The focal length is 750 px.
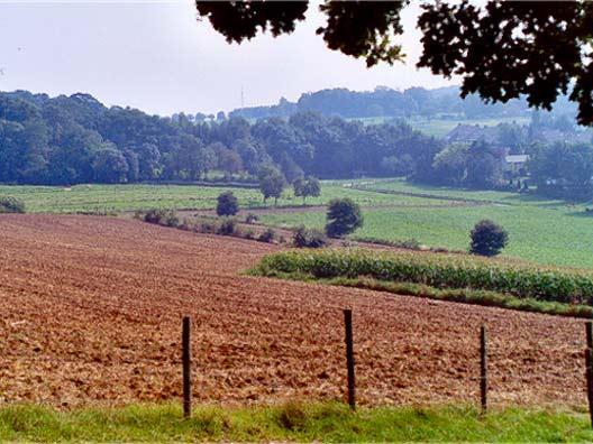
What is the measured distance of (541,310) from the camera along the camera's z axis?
29.3 metres

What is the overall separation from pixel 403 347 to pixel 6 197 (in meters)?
55.8

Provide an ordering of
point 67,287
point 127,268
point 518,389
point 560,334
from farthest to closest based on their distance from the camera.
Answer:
point 127,268 → point 67,287 → point 560,334 → point 518,389

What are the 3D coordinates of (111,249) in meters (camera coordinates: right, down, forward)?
(-11.09, 1.65, 45.06)

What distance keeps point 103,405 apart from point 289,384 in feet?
13.3

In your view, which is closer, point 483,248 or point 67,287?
point 67,287

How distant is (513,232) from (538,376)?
177ft

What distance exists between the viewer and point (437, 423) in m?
9.64

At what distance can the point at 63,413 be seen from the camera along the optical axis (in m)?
9.20

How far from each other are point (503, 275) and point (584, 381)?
18.6 meters

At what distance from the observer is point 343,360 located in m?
15.9

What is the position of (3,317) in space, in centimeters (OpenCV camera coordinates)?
(-753, 247, 1927)

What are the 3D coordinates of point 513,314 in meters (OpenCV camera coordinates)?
(7.91, 3.38, 27.60)

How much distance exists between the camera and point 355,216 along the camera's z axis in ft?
214

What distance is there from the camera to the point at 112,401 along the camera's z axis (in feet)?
35.5

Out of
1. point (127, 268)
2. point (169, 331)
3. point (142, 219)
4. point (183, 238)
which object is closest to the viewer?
point (169, 331)

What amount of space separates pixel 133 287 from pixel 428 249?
31581mm

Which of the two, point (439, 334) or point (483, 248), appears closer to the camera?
point (439, 334)

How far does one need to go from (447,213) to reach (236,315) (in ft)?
178

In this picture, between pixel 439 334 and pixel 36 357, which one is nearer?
pixel 36 357

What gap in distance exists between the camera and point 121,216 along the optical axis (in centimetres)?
6605

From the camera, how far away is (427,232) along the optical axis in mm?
67909

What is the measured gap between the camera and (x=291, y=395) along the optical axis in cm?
1233
